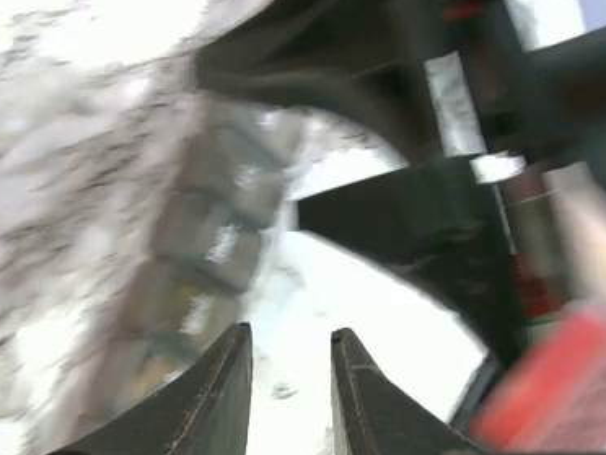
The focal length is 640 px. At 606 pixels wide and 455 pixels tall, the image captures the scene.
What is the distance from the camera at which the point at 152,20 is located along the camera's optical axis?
0.817 ft

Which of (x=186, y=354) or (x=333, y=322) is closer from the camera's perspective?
(x=186, y=354)

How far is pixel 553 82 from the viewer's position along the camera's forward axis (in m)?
0.17

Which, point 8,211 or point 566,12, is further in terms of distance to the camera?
point 566,12

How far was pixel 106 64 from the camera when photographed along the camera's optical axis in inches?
9.22

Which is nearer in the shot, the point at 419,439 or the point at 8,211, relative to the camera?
the point at 419,439

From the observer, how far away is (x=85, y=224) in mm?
225

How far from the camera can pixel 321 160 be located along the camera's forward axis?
1.047 feet

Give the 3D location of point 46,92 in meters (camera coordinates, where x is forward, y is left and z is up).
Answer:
(0.217, 0.086, 0.045)

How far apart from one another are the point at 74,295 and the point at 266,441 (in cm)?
11.5

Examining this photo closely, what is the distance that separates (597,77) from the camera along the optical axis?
16.1 cm

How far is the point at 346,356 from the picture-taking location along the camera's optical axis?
0.389ft

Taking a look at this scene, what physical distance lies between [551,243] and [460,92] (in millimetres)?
51

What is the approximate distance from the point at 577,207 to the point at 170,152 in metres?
0.16

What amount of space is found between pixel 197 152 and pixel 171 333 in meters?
0.07

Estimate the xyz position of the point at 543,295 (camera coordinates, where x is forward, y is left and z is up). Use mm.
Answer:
(165, -63, -18)

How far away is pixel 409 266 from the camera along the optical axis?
0.23 metres

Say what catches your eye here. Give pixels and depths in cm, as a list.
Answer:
- strip (199, 229): 23.5 cm
